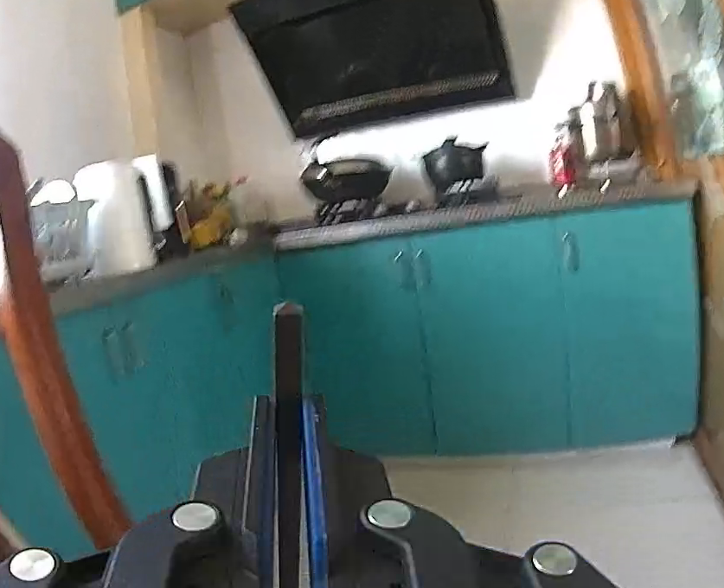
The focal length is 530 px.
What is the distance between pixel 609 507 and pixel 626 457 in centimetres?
26.3

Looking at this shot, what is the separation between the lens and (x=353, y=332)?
160.5 centimetres

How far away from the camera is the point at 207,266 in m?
1.262

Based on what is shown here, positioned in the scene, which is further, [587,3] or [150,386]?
[587,3]

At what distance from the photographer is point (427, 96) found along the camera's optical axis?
1.817 m

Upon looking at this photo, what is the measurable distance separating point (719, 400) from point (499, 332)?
68.1 centimetres

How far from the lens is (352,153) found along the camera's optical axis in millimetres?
1991

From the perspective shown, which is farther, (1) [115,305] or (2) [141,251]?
(2) [141,251]

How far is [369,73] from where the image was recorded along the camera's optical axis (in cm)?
178.4

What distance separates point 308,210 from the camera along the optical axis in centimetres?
208.1

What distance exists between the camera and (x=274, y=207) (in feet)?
6.950

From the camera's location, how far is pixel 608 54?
1680 mm

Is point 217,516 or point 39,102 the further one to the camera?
point 39,102

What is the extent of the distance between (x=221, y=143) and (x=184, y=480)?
1.503 meters

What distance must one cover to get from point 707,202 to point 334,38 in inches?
51.19

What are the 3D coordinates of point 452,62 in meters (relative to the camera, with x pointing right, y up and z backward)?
(0.332, 0.793, -1.712)

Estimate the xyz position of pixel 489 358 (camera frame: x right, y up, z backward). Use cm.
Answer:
(36.9, -18.5, -150.8)

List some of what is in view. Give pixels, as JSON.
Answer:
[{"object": "dark chopstick", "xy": [289, 494]}]
